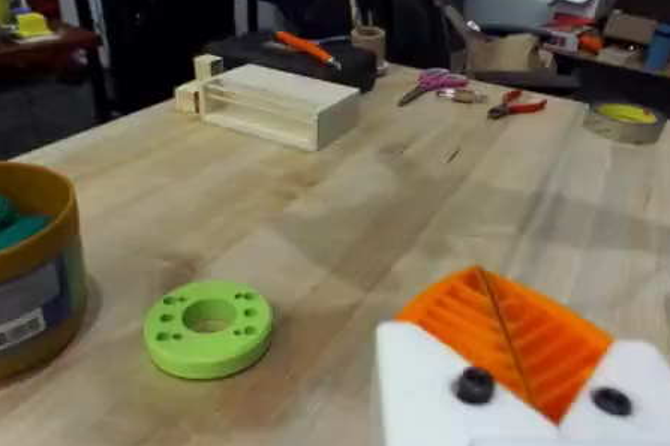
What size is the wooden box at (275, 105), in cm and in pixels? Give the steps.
Actual size ≈ 21.5 cm
Opposite edges: (201, 89), (356, 124)
Apparent size = sqrt((356 - 201)^2 + (124 - 89)^2) = 159 px
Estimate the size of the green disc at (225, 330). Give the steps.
Actual size ≈ 8.5 cm
Opposite edges: (144, 330), (270, 330)
Apparent size = 270 - 144 = 126 px
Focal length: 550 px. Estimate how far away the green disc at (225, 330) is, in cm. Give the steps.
Depth = focal length * actual size / apparent size = 550 * 8.5 / 126 = 37.1 cm
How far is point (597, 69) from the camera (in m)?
1.881
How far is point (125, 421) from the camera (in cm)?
33.2
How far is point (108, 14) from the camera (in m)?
2.045
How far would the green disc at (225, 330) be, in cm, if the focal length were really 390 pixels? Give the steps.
Depth = focal length * actual size / apparent size = 390 * 8.5 / 126 = 26.3 cm
